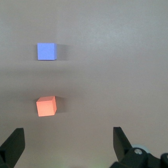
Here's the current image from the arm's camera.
The arm's lateral step to align the jaws with the purple block at (x=46, y=51) is 10.0 cm left.
The gap from the gripper tips to the orange block at (x=46, y=105) is around 43.4 cm.
For the fingertips to be even with the purple block at (x=46, y=51), the arm must advance 39.2 cm.
